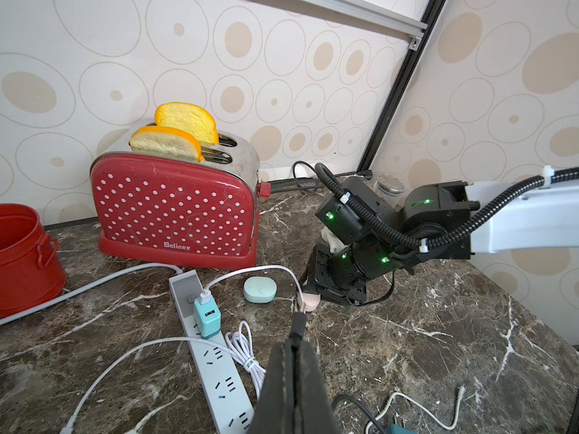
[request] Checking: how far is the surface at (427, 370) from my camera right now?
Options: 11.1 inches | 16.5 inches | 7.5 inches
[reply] 16.5 inches
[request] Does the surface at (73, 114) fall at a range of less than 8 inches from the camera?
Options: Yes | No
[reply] No
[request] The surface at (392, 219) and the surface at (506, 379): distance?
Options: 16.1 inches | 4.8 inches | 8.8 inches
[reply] 16.1 inches
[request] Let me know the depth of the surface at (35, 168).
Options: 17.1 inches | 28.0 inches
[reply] 17.1 inches
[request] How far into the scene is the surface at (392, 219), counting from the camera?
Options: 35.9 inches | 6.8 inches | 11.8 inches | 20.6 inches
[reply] 11.8 inches
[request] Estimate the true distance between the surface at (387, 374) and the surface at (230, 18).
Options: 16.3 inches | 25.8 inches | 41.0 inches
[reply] 25.8 inches
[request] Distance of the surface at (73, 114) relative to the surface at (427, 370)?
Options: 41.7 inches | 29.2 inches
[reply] 29.2 inches
